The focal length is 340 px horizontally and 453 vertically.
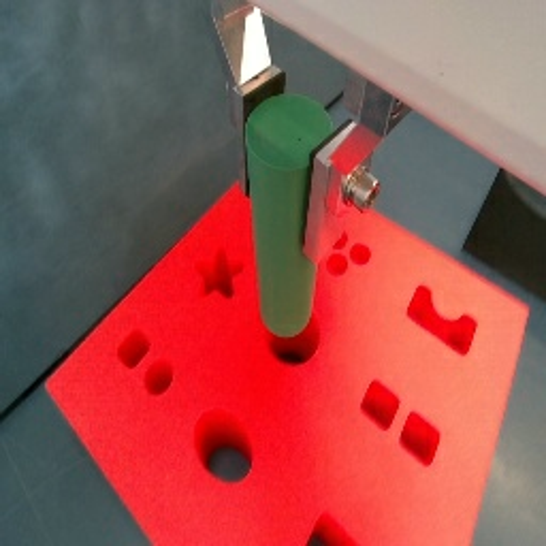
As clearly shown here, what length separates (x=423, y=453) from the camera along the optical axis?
198mm

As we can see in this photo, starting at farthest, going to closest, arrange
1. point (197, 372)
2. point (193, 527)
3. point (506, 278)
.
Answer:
1. point (506, 278)
2. point (197, 372)
3. point (193, 527)

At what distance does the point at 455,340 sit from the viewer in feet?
0.764

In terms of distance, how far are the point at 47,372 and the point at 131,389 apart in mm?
109

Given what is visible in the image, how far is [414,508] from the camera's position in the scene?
17.0 cm

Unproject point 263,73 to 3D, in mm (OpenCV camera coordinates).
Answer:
(-1, -60, 132)

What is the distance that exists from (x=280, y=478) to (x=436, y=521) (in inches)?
3.15

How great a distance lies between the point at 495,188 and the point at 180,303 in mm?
264

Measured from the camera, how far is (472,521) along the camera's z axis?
6.59 inches

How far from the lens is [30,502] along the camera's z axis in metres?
0.220

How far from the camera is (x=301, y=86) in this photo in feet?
1.348

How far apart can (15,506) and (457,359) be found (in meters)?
0.297

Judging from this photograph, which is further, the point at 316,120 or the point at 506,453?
the point at 506,453

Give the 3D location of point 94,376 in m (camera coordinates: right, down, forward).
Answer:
(-0.108, 0.048, 0.209)

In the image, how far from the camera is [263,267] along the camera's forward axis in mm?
159

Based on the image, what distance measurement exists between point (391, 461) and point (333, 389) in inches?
1.67

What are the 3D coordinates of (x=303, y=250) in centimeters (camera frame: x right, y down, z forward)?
(1.6, -0.8, 14.1)

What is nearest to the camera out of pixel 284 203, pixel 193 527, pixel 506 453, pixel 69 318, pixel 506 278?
pixel 284 203

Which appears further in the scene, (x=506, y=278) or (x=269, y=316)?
(x=506, y=278)

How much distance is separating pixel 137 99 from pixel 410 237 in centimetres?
25.4

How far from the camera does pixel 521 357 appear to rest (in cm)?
26.6

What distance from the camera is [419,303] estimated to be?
246 mm

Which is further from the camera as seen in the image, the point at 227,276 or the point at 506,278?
the point at 506,278
